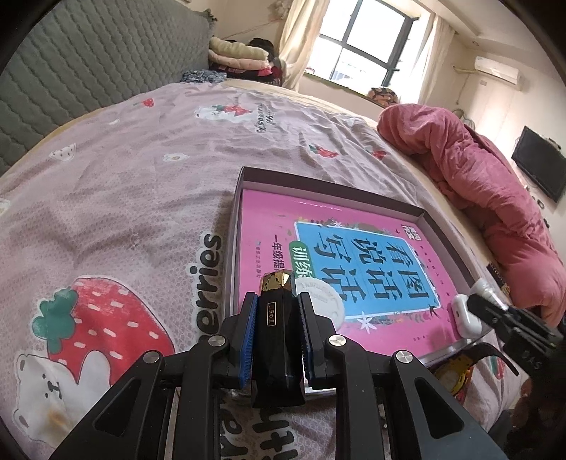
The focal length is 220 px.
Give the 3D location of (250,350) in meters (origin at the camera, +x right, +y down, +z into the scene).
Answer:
(-0.012, 0.045, 0.083)

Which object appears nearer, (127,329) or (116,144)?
(127,329)

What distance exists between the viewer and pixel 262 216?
0.748 ft

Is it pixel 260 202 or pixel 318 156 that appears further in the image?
pixel 318 156

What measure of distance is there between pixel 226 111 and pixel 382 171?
43.3cm

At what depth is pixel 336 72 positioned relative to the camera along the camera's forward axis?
2.58m

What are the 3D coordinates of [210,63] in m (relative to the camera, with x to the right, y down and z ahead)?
(-0.549, -1.436, 1.241)

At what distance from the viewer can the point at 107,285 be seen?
0.12 metres

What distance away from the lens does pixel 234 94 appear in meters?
0.63

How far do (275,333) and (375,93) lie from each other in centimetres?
321.3

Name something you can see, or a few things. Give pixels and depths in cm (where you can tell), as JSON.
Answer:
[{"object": "white round jar", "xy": [325, 297], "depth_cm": 15.0}, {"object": "white earbud case", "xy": [467, 315]}, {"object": "shallow box tray", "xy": [318, 184], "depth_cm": 26.7}, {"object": "pink book", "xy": [354, 248], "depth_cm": 22.9}]

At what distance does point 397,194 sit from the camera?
38.7cm

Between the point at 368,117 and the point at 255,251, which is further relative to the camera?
the point at 368,117

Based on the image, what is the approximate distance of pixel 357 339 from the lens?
0.496ft

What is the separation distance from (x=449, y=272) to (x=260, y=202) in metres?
0.28

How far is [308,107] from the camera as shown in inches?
30.14

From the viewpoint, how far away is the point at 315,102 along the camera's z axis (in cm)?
119.7

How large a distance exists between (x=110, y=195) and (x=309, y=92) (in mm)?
2896
